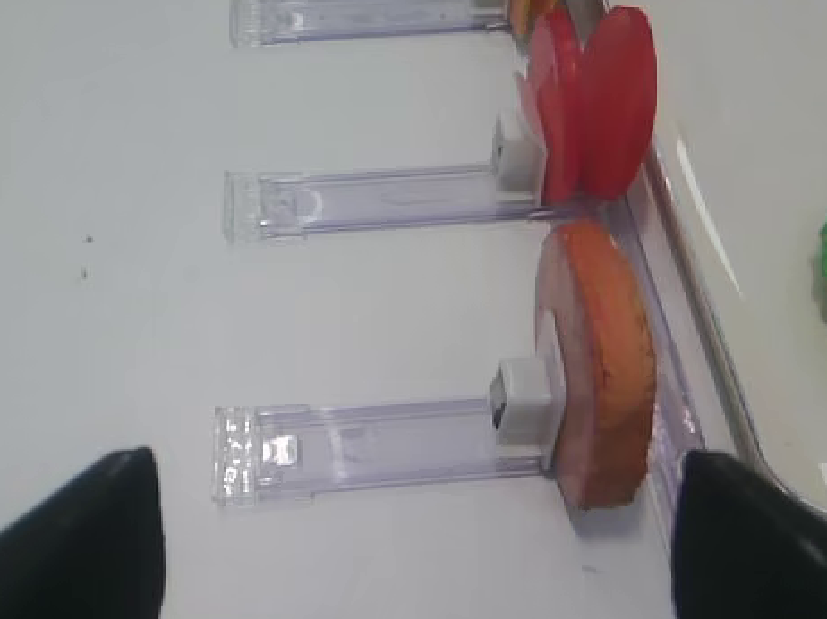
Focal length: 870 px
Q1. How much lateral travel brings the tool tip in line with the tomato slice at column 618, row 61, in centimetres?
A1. 8.5 centimetres right

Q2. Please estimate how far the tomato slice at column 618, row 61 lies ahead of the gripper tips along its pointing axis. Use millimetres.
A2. 261 millimetres

